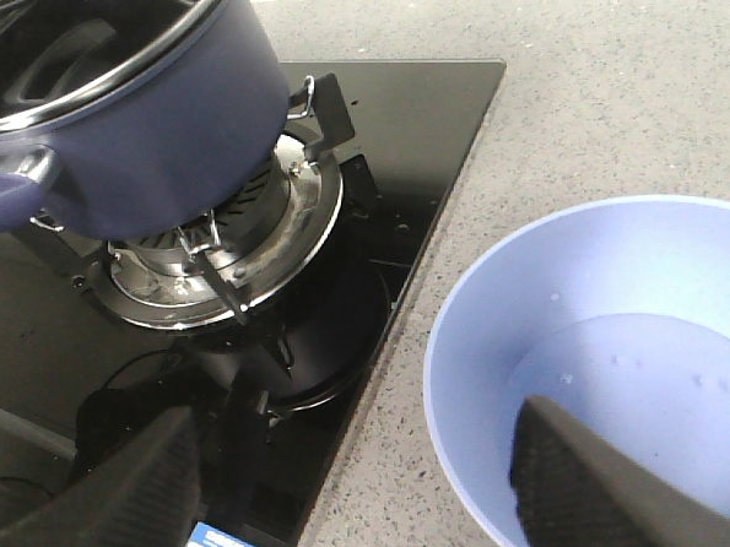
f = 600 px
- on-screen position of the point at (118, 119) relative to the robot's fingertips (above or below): above
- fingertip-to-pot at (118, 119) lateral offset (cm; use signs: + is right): -10.1
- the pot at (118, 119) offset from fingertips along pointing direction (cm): 17.0
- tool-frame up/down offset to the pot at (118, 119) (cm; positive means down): -4.5
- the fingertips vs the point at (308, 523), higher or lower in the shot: higher
